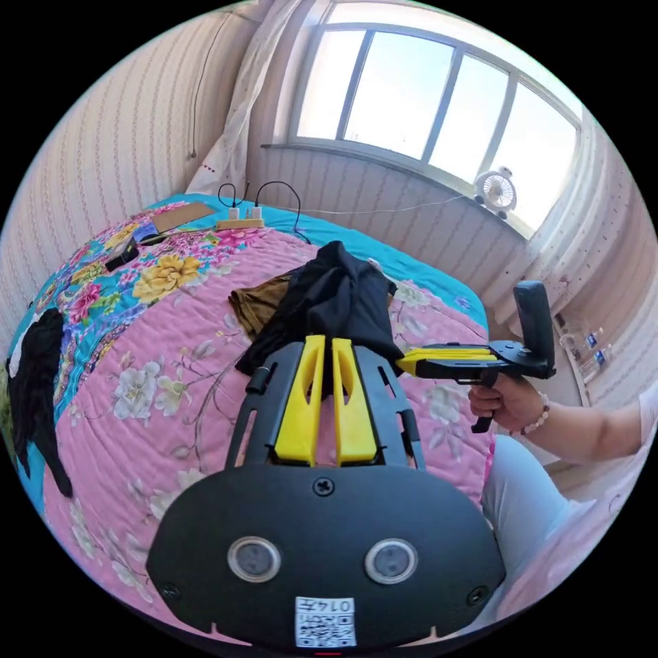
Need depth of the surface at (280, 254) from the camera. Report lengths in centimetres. 57.8
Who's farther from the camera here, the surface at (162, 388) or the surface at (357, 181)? surface at (357, 181)
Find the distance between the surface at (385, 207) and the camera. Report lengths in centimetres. 110.2
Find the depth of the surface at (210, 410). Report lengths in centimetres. 26.6
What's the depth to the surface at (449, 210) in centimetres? 92.3
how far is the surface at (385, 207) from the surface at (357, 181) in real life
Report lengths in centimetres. 26.1
